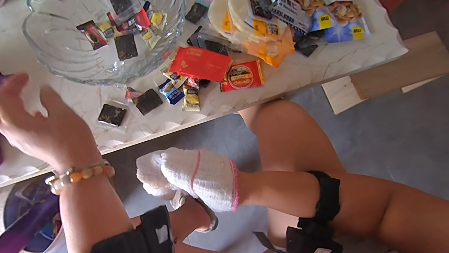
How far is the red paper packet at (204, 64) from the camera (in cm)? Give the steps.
Edges: (174, 58), (228, 70)
Actual size ≈ 9.6 cm
Size in the image = sqrt((228 - 174)^2 + (70 - 58)^2) = 55 px
Focal length ≈ 200 px
Depth = focal length * actual size / size in the image = 200 * 9.6 / 55 = 34.9 cm
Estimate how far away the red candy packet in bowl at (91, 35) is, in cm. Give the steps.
Edges: (83, 23), (101, 47)
Actual size ≈ 5.2 cm
Size in the image = sqrt((101 - 83)^2 + (47 - 23)^2) = 30 px
Depth = focal length * actual size / size in the image = 200 * 5.2 / 30 = 34.7 cm
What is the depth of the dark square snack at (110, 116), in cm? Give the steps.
Edges: (100, 111), (123, 118)
Actual size ≈ 4.3 cm
Size in the image = sqrt((123 - 100)^2 + (118 - 111)^2) = 24 px
Depth = focal length * actual size / size in the image = 200 * 4.3 / 24 = 35.8 cm
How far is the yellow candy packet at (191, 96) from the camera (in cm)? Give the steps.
Edges: (186, 84), (186, 112)
Actual size ≈ 4.8 cm
Size in the image = 112 - 84 = 28 px
Depth = focal length * actual size / size in the image = 200 * 4.8 / 28 = 34.3 cm
